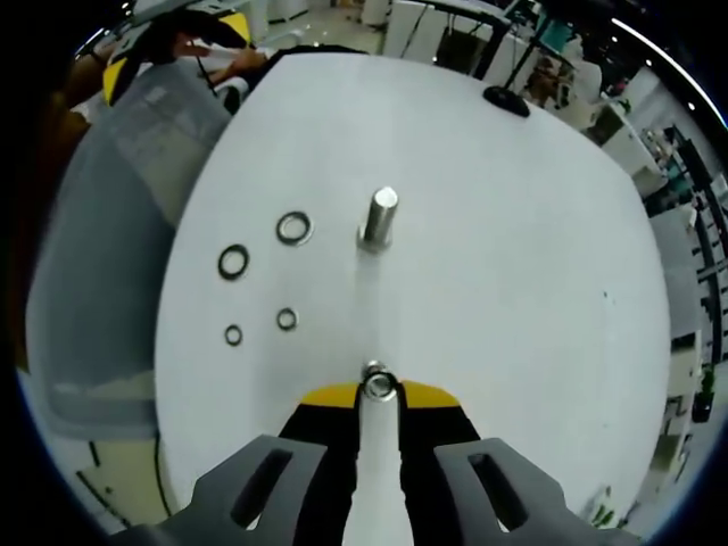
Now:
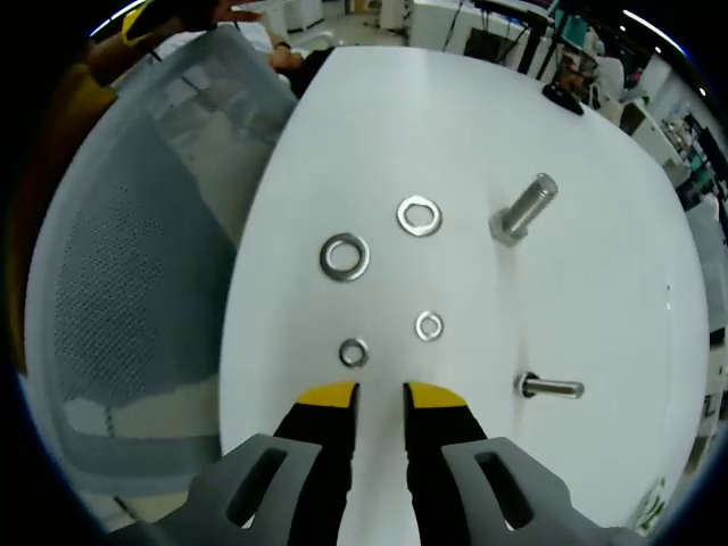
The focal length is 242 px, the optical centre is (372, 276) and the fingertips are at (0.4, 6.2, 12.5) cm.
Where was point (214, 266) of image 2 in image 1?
[156, 264]
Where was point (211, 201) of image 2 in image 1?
[161, 202]
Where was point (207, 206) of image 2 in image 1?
[158, 206]
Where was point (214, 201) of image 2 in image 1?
[164, 202]
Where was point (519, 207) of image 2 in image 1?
[371, 220]
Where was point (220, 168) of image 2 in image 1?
[171, 174]
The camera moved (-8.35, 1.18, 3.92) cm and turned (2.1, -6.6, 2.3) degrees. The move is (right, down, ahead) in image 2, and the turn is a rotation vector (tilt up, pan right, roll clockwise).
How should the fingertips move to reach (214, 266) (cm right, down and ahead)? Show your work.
Match in image 1: (156, 264)
Lens distortion: large, but it has little effect on this depth
With the camera's turn undone = (156, 264) rotated by (-2.1, 6.6, -2.3) degrees = (202, 281)
Disparity in y = 281 − 266 = 15 px
Pixels from centre = 281 − 276 = 5 px
Depth = (focal length × move down − pixels from centre × move ahead) / disparity = (242 × 1.18 − 5 × 3.92) / 15 = (285.56 − 19.6) / 15 = 265.96 / 15 = 17.7 cm
Right of the camera ≈ -13.7 cm
Down from the camera ≈ -0.9 cm
From the fingertips = (right, down, depth) − fingertips = (-13.7, -0.9, 17.7) − (0.4, 6.2, 12.5) = (-14.1, -7.1, 5.2) cm
Is that point where the fingertips would close? no
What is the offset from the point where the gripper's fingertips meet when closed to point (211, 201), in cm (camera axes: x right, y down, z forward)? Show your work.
Match in image 1: (161, 202)
Lens distortion: too large to triangulate
Estimated depth ≈ 17.4 cm
Right of the camera ≈ -14.5 cm
Down from the camera ≈ -6.7 cm
From the fingertips = (right, down, depth) − fingertips = (-14.5, -6.7, 17.4) − (0.4, 6.2, 12.5) = (-14.9, -12.9, 4.9) cm
Is that point where the fingertips would close? no
